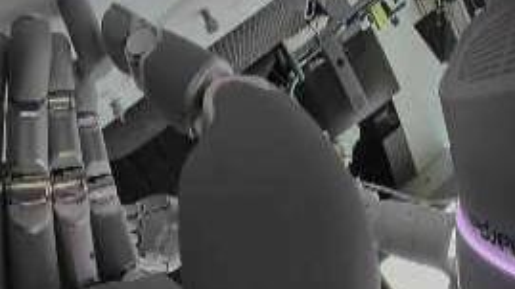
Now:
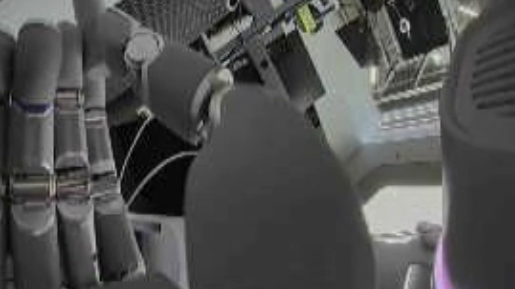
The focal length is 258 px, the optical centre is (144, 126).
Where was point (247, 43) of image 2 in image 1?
[324, 42]
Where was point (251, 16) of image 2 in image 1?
[328, 16]
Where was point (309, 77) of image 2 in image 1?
[385, 74]
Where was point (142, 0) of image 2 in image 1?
[251, 21]
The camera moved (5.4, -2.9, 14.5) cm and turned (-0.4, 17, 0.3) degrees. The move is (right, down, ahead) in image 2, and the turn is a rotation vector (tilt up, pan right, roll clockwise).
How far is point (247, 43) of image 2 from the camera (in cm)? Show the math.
Same point in image 1: (324, 42)
Lens distortion: too large to triangulate
Depth by eye ≈ 107.7 cm
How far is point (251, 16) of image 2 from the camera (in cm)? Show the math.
Same point in image 1: (328, 16)
Lens distortion: too large to triangulate
Depth by eye ≈ 159.4 cm
